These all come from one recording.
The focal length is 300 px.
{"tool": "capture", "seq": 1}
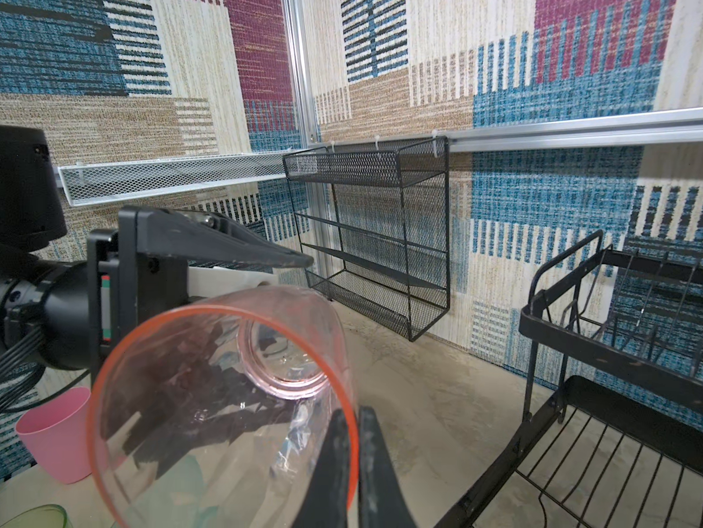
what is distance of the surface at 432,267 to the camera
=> approx. 612 mm
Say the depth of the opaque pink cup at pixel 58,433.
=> approx. 396 mm
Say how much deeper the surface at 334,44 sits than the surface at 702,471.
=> approx. 286 mm
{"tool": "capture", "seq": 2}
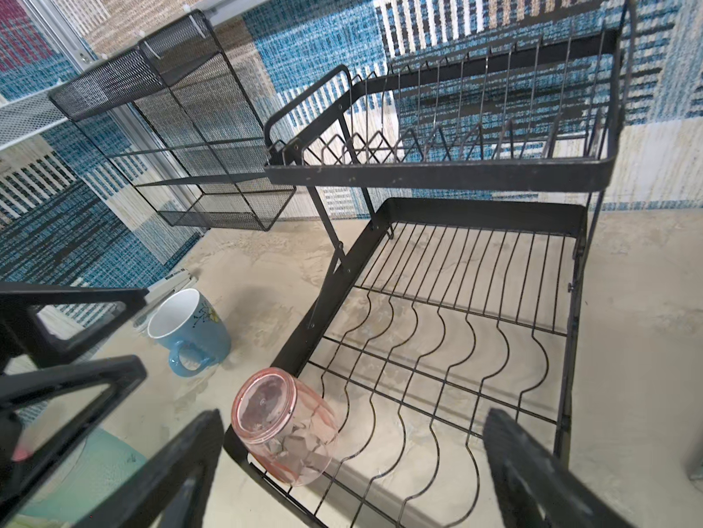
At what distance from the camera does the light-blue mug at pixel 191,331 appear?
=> approx. 422 mm
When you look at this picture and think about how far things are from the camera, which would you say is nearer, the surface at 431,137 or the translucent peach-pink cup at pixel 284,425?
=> the translucent peach-pink cup at pixel 284,425
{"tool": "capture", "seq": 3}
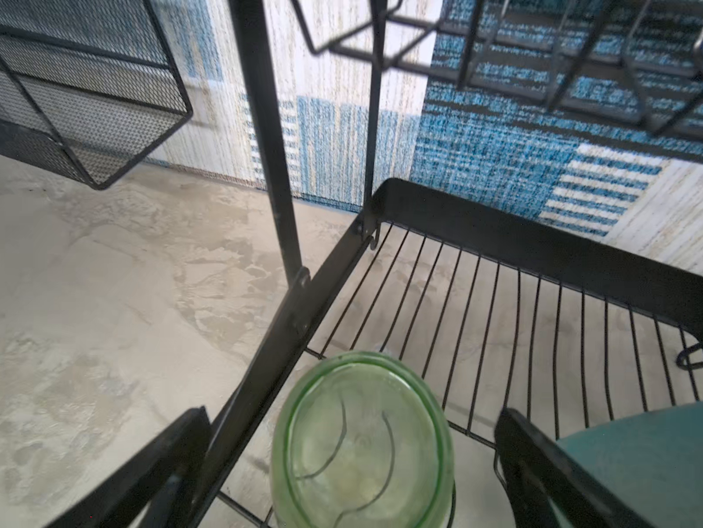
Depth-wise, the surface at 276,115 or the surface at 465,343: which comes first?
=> the surface at 276,115
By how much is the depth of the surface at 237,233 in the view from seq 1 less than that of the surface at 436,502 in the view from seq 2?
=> 90 mm
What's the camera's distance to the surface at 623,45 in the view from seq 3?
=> approx. 213 mm
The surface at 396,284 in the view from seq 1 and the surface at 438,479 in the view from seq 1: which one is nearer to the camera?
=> the surface at 438,479 in the view from seq 1
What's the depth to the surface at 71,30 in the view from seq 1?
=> approx. 455 mm
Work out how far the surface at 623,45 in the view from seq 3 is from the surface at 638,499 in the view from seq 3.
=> approx. 266 mm
